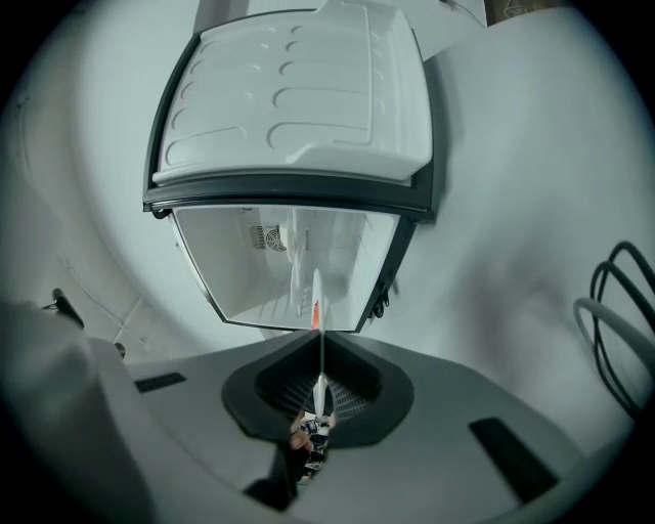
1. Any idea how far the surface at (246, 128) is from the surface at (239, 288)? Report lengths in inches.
19.1
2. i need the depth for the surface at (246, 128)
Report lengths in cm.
15.5
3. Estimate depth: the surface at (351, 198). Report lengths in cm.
17.6
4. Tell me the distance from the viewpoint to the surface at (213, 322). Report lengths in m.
1.416
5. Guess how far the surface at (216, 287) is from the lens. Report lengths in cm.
37.2
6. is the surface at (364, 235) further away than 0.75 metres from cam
no
